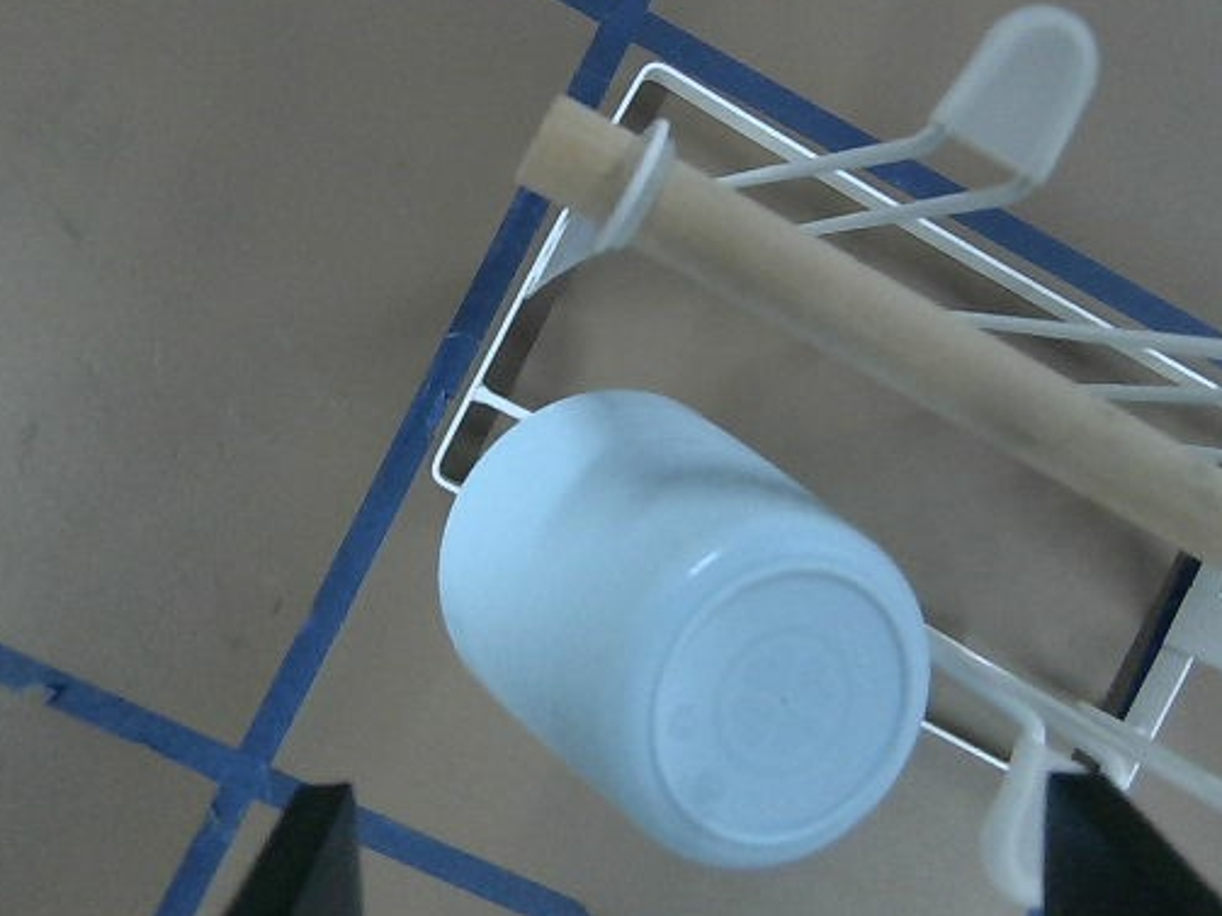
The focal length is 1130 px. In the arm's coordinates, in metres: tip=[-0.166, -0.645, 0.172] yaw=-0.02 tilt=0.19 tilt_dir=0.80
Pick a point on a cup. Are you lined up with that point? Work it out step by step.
Cup: at (705, 640)
Going straight down, the gripper lands at: (683, 787)
Gap right in the picture ≈ 0.003 m
Gap up in the picture ≈ 0.022 m
Picture right, in the arm's axes = (cos(yaw), sin(yaw)) = (cos(-0.02), sin(-0.02)) = (1.000, -0.020)
Picture up, in the arm's axes = (-sin(yaw), cos(yaw)) = (0.020, 1.000)
Move = gap right * picture right + gap up * picture up = 0.003 * (1.000, -0.020) + 0.022 * (0.020, 1.000) = (0.003, 0.022) m
Goal = tip + move = (-0.166, -0.645) + (0.003, 0.022) = (-0.163, -0.623) m
Length of the move = sqrt(0.003^2 + 0.022^2) = 0.022 m
Lined up (within 0.02 m)? 0.022 >= 0.02, so no
